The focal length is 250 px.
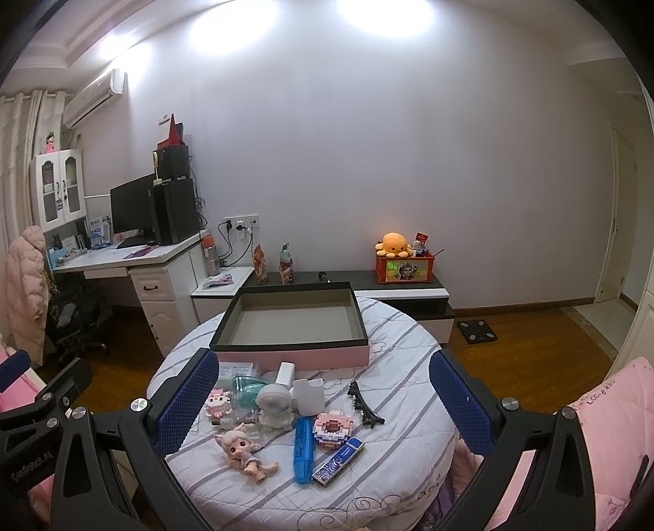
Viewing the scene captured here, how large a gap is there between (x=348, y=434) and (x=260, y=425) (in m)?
0.128

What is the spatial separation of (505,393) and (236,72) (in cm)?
252.6

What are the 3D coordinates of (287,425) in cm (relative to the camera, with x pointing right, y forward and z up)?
(-4.7, 30.7, -20.1)

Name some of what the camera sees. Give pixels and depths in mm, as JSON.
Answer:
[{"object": "pink box", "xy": [292, 355], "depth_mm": 412}, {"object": "black clip", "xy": [363, 406], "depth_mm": 332}, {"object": "small blue box", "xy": [339, 461], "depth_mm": 250}, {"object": "white round-headed toy", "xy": [276, 406], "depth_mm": 306}, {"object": "round bench", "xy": [413, 359], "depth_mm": 427}, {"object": "blue highlighter", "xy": [303, 447], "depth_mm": 270}]

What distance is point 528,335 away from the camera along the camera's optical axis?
1415mm

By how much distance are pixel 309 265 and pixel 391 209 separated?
0.635 metres

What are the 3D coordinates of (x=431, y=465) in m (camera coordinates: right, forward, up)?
(0.140, 0.235, -0.238)

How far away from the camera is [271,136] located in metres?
1.331

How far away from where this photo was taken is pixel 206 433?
29.2 centimetres

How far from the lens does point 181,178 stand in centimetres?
126.7

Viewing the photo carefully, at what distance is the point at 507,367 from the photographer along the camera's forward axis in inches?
46.58

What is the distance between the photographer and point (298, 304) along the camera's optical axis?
2.067 feet

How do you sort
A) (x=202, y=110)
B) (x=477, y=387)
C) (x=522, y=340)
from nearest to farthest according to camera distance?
(x=477, y=387), (x=202, y=110), (x=522, y=340)

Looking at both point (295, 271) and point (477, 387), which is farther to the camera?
point (295, 271)

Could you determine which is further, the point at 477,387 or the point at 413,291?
the point at 413,291

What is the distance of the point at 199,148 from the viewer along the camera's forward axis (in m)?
1.361

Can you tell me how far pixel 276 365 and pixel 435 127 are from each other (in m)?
1.576

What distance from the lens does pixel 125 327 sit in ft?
5.742
